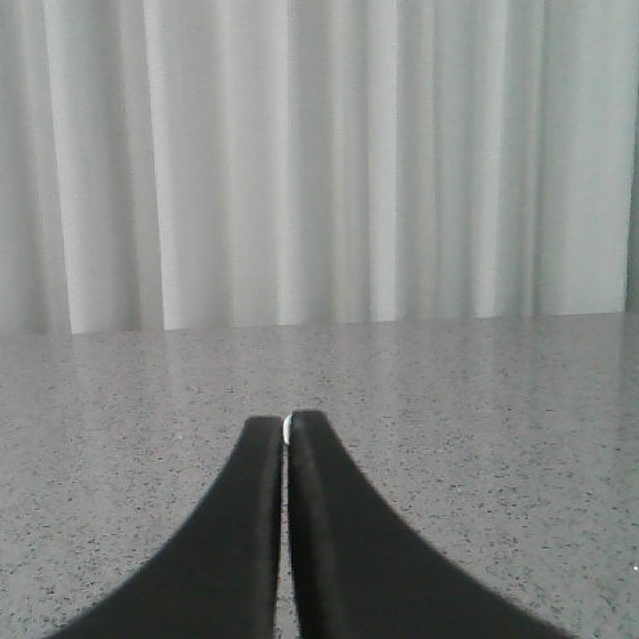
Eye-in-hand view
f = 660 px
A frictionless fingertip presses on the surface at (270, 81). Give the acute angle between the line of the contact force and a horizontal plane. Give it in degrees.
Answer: Approximately 0 degrees.
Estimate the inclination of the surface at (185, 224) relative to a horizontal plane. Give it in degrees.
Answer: Approximately 89 degrees.
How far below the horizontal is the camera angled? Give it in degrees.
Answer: Approximately 14 degrees.
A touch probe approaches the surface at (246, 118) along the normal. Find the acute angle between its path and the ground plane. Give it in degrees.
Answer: Approximately 2 degrees.
